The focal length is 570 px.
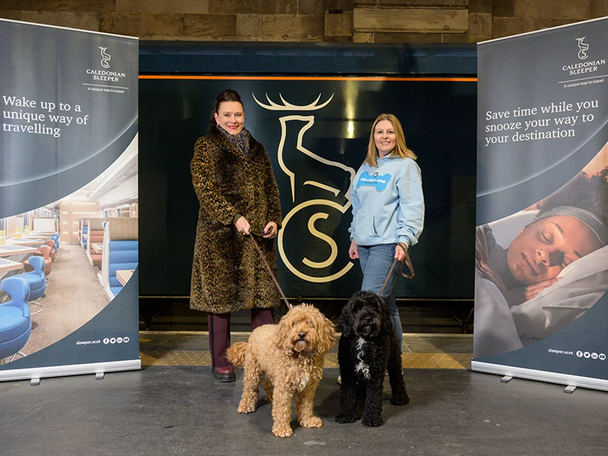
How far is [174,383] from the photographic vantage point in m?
3.67

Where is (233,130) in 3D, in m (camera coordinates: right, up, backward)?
(-0.45, 0.63, -3.69)

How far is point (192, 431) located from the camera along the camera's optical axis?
9.25 feet

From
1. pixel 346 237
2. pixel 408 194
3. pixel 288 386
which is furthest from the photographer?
pixel 346 237

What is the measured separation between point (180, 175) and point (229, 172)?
146 cm

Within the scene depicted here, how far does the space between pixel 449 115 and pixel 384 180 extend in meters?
1.76

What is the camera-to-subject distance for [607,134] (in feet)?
11.5

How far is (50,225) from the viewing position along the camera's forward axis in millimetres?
3822

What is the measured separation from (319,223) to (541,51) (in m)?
2.16

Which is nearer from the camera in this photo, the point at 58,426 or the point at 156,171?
the point at 58,426

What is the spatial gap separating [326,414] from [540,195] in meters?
1.99

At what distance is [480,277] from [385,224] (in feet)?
3.17

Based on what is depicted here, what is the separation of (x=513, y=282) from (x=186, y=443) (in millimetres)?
2361

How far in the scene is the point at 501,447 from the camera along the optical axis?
2.62 m

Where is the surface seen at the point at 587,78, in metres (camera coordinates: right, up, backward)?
(1.77, 0.93, -3.56)

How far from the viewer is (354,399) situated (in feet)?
9.69

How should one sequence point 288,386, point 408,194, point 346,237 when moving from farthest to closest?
1. point 346,237
2. point 408,194
3. point 288,386

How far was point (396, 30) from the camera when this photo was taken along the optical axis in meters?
7.72

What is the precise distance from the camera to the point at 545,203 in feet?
12.2

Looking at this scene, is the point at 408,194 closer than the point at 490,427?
No

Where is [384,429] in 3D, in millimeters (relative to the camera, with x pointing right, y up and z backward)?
(403, -1002, -2846)

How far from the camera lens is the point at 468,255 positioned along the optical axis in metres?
4.93
